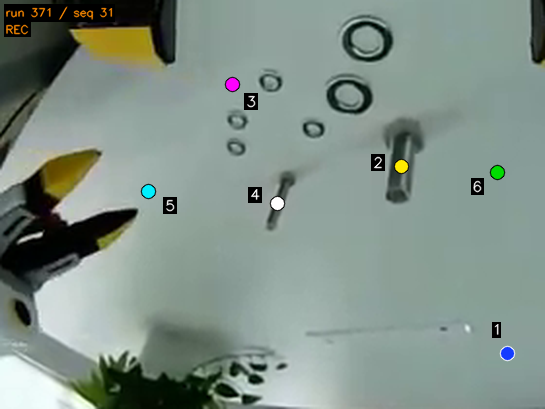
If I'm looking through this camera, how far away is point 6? It's 31.8 centimetres away.
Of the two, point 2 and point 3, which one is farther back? Point 3 is further away.
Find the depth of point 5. That's 50.1 centimetres.
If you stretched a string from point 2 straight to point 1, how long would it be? They're about 51.8 centimetres apart.
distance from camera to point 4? Estimated at 38.1 centimetres.
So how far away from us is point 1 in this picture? That's 59.5 centimetres.
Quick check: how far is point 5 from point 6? My estimate is 39.3 centimetres.
